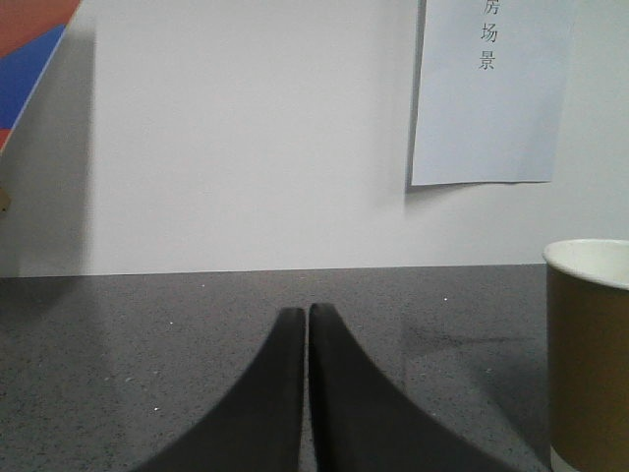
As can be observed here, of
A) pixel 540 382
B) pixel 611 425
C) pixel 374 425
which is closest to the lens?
pixel 374 425

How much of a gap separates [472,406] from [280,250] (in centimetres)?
37.0

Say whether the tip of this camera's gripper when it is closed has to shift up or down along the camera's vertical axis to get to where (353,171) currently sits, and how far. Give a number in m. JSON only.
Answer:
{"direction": "up", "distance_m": 0.087}

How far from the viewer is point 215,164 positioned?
644mm

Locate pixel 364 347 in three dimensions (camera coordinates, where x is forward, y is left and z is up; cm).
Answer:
(43.4, -5.5, -11.9)

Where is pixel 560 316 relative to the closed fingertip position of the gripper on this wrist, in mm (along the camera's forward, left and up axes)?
(154, -144, -27)

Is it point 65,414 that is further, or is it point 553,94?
point 553,94

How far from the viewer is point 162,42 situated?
60.8 centimetres

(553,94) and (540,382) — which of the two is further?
(553,94)

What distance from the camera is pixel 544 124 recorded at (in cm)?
65.1

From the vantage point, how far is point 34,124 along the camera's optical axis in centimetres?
61.4

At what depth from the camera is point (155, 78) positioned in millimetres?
615

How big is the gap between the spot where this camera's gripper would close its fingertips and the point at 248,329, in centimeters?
36.1

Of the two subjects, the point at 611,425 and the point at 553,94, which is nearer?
the point at 611,425

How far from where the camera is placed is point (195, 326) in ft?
1.571

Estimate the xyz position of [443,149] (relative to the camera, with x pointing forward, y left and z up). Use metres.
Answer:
(0.642, -0.185, 0.084)

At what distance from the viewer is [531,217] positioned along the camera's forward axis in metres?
0.678

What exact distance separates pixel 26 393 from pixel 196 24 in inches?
17.59

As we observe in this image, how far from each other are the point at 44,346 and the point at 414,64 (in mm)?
524

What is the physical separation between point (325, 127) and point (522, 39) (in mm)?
270

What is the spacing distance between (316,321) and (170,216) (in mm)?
577

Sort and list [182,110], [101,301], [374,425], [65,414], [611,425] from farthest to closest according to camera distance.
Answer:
[182,110] → [101,301] → [65,414] → [611,425] → [374,425]

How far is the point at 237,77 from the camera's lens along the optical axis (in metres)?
0.623

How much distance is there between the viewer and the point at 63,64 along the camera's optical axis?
60.3cm

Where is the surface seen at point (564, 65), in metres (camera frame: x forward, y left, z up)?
(0.637, -0.339, 0.192)

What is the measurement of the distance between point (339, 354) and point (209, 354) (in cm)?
35.2

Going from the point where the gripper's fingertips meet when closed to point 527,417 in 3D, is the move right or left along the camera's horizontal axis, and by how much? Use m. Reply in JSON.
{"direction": "right", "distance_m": 0.152}
